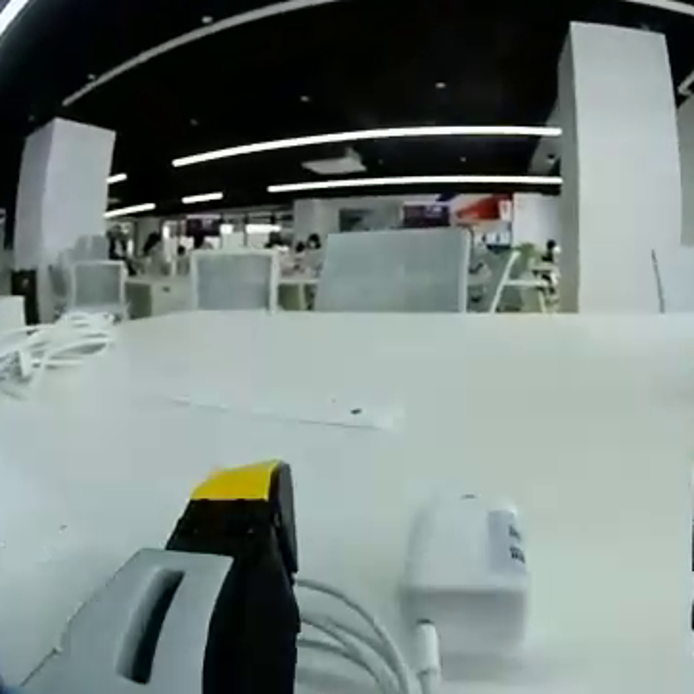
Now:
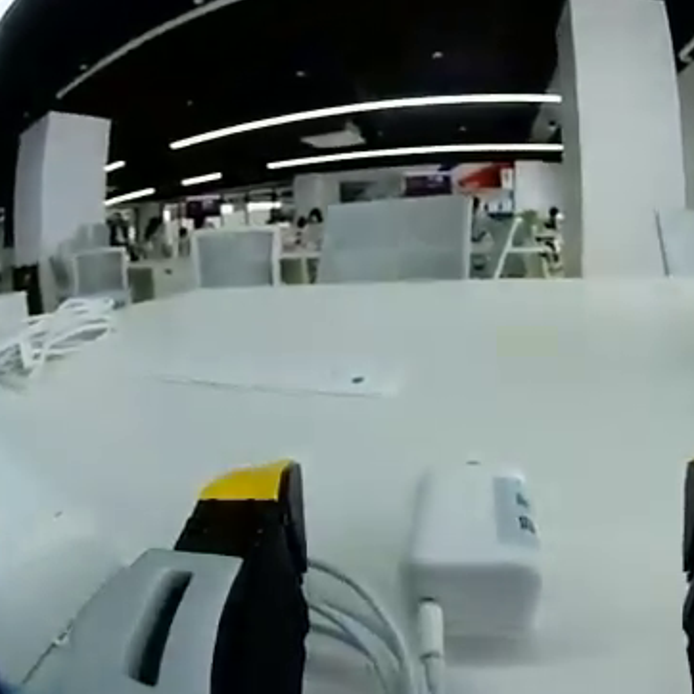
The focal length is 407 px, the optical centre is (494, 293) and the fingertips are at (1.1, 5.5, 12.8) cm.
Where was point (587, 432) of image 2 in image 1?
[579, 467]
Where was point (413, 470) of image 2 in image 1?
[410, 502]
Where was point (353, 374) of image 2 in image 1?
[352, 406]
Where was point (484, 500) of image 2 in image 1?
[479, 531]
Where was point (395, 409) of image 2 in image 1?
[393, 441]
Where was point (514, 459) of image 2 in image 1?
[507, 493]
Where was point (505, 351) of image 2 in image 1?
[500, 386]
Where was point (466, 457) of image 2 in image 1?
[462, 491]
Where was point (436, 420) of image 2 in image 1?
[432, 454]
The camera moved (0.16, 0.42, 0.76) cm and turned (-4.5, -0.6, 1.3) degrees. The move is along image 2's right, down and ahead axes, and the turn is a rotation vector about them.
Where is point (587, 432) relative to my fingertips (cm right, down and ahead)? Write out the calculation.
In image 1: (579, 467)
Lens distortion: too large to triangulate
Depth by eye ≈ 21.8 cm
Right of the camera ≈ 5.3 cm
Down from the camera ≈ 7.9 cm
Offset = (right, down, depth) − fingertips = (5.3, 7.9, 21.8) − (1.1, 5.5, 12.8) = (4.2, 2.4, 9.0) cm
Between the fingers? no
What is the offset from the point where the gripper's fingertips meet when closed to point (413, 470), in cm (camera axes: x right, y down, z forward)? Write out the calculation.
In image 1: (410, 502)
Lens distortion: too large to triangulate
Depth by eye ≈ 18.2 cm
Right of the camera ≈ -4.0 cm
Down from the camera ≈ 8.6 cm
Offset = (right, down, depth) − fingertips = (-4.0, 8.6, 18.2) − (1.1, 5.5, 12.8) = (-5.1, 3.1, 5.4) cm
Between the fingers? no
